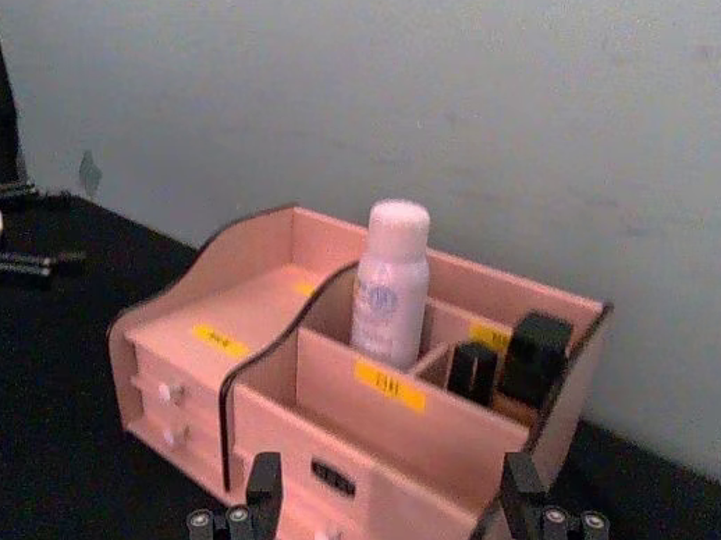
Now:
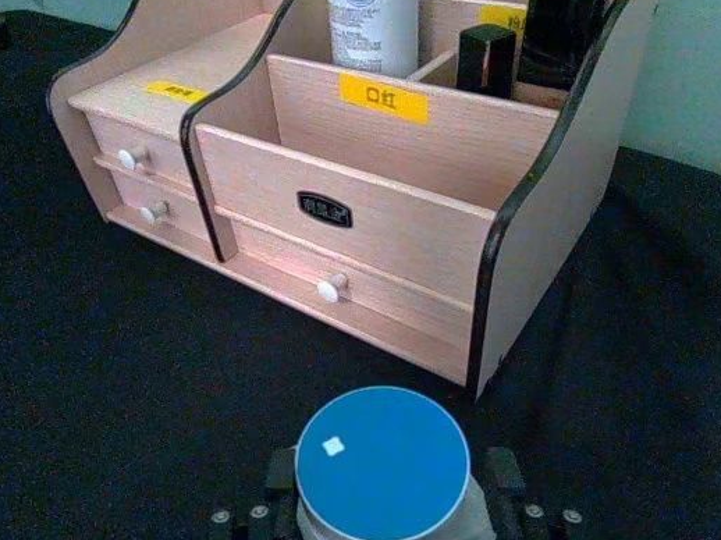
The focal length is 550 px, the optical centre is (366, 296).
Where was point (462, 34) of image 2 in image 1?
[456, 349]
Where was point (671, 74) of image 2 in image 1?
[618, 367]
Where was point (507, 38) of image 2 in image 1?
[490, 359]
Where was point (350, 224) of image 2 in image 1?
[352, 494]
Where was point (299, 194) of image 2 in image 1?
[314, 460]
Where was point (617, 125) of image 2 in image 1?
[576, 414]
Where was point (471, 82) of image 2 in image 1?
[460, 386]
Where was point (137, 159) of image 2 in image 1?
[172, 393]
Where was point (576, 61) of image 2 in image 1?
[542, 391]
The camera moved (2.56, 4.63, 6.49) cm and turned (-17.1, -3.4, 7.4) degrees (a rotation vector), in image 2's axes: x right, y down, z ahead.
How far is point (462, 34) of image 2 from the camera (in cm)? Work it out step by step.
Match in image 1: (456, 349)
Lens distortion: small
With the camera's turn undone = (456, 349) rotated by (17.1, 3.4, -7.4) degrees = (488, 168)
Parallax in y = 168 − 34 = 134 px
Pixels from centre = 168 − 296 = -128 px
Depth = (focal length × move down − pixels from centre × move ahead) / parallax = (550 × 4.63 − (-128) × 6.49) / 134 = (2546.5 − (-830.72)) / 134 = 3377.22 / 134 = 25.2 cm
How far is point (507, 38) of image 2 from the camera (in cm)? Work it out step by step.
Match in image 1: (490, 359)
Lens distortion: small
With the camera's turn undone = (490, 359) rotated by (17.1, 3.4, -7.4) degrees = (524, 174)
Parallax in y = 174 − 38 = 136 px
Pixels from centre = 174 − 296 = -122 px
Depth = (focal length × move down − pixels from centre × move ahead) / parallax = (550 × 4.63 − (-122) × 6.49) / 136 = (2546.5 − (-791.78)) / 136 = 3338.28 / 136 = 24.5 cm
